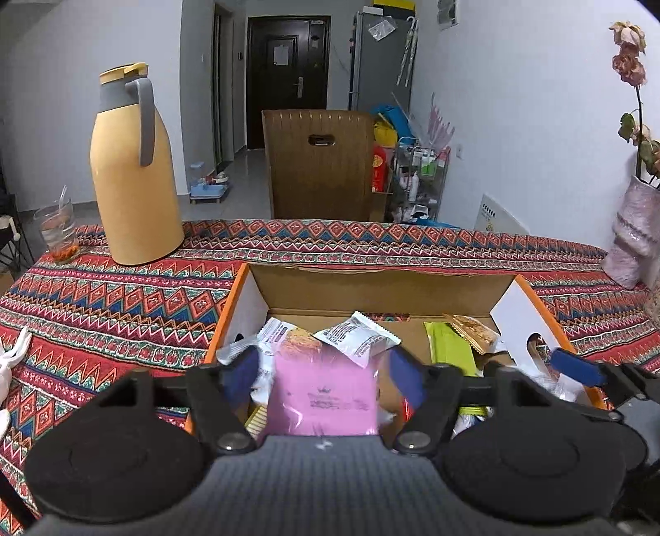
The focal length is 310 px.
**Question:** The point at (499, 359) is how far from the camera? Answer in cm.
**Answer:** Roughly 30.2 cm from the viewpoint.

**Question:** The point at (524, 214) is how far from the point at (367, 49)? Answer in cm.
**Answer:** About 215.6 cm.

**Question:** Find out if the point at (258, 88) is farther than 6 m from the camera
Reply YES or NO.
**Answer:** NO

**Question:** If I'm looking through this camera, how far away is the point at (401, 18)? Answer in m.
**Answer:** 2.020 m from the camera.

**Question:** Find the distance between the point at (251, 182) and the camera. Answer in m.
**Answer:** It's about 3.018 m away.

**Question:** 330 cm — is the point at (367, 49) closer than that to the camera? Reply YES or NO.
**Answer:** YES

